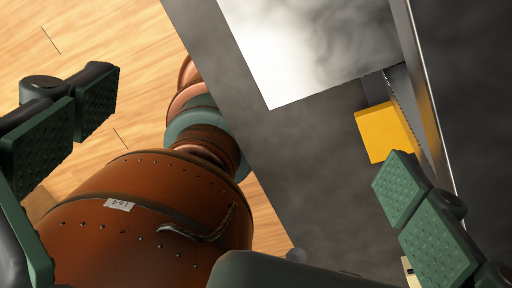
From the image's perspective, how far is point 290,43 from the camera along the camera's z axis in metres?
0.468

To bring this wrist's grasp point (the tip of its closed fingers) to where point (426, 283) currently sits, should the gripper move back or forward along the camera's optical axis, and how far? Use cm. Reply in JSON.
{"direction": "back", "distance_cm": 4.6}

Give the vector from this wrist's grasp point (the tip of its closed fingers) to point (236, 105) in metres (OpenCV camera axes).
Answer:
(-0.034, -0.060, 0.422)

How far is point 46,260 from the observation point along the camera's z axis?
6.8 centimetres

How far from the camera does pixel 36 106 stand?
0.110 metres

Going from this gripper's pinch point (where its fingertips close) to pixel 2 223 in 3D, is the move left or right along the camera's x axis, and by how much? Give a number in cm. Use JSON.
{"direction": "left", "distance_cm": 5.3}

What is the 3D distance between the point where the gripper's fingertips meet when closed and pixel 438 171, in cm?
13.2

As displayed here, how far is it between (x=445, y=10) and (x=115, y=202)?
52.1 centimetres

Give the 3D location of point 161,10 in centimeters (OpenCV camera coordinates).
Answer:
(-40.1, -56.7, 144.7)

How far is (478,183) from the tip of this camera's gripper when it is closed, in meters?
0.124

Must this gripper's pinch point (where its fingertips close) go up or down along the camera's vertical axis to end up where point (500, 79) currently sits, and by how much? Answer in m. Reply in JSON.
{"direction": "up", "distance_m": 0.023}

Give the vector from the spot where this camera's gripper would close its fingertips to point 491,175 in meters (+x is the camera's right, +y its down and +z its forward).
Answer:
(0.125, 0.024, 0.009)

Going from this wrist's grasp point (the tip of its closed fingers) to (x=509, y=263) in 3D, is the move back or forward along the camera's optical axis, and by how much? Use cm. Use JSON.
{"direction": "forward", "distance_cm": 3.6}

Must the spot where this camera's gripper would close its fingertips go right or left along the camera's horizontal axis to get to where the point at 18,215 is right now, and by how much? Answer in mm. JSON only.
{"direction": "left", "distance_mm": 52}

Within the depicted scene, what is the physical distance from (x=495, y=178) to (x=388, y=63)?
31.2 cm

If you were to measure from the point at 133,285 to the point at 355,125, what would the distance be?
414 mm

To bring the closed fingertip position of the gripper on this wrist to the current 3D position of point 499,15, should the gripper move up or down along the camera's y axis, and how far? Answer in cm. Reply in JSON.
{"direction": "up", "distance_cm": 4.7}

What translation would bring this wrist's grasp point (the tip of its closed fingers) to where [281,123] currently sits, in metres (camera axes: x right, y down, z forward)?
(0.045, -0.029, 0.426)

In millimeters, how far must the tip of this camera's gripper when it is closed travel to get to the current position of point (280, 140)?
446

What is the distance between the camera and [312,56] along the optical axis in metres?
0.472
